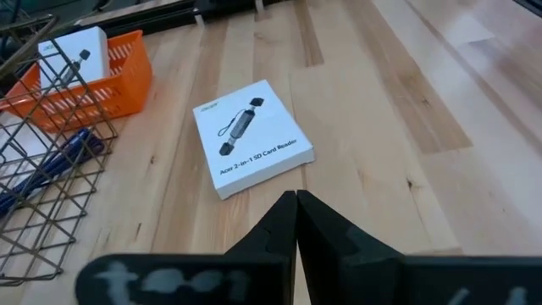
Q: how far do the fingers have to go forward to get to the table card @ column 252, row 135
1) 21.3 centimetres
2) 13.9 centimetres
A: 2
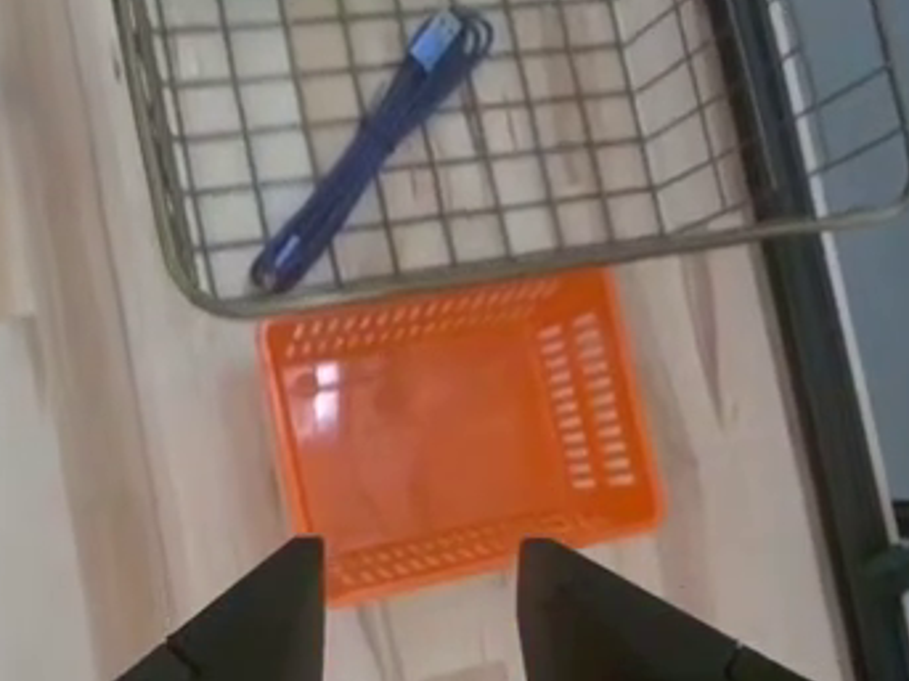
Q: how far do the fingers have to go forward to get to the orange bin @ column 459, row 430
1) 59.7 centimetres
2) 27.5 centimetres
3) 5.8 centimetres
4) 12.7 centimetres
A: 2
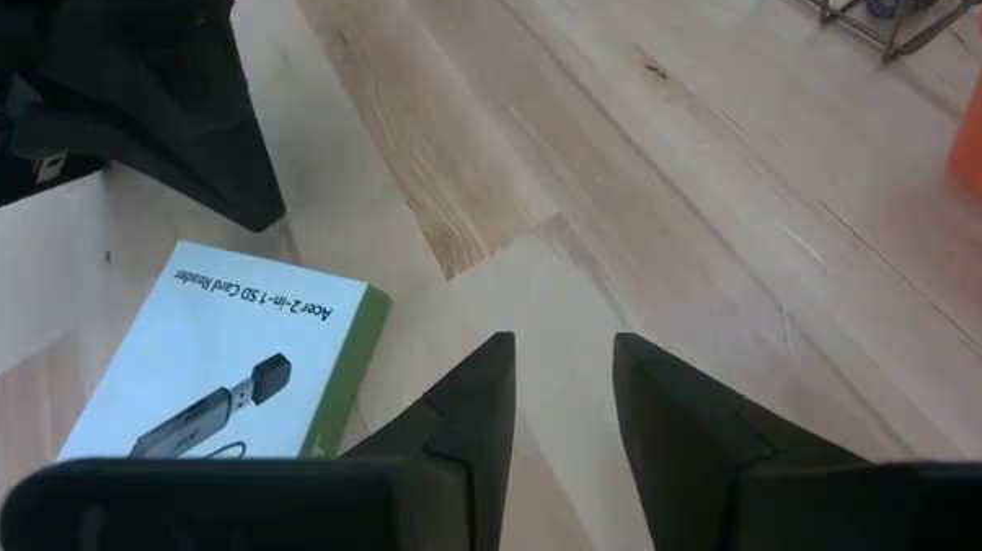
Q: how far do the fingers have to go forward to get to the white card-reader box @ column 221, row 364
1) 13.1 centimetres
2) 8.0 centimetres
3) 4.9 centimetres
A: 3
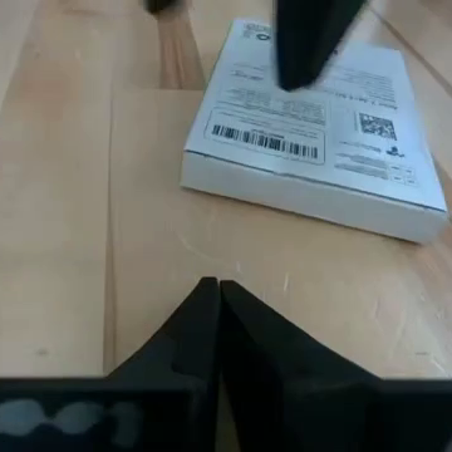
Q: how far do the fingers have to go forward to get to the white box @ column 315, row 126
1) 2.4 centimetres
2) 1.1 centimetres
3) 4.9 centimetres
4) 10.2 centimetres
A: 3
